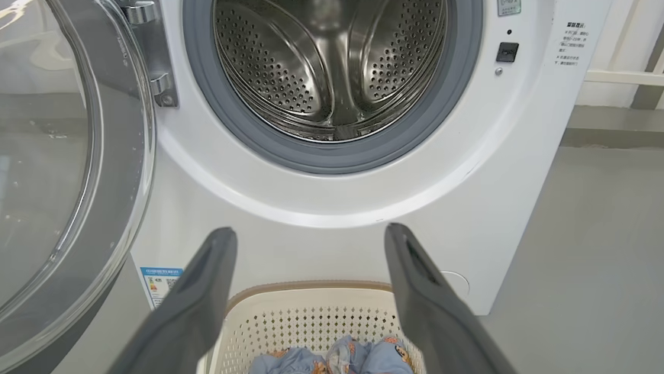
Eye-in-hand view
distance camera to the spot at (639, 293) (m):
0.727
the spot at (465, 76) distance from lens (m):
0.431
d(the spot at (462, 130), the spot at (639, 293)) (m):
0.569
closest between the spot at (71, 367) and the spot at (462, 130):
spot at (462, 130)
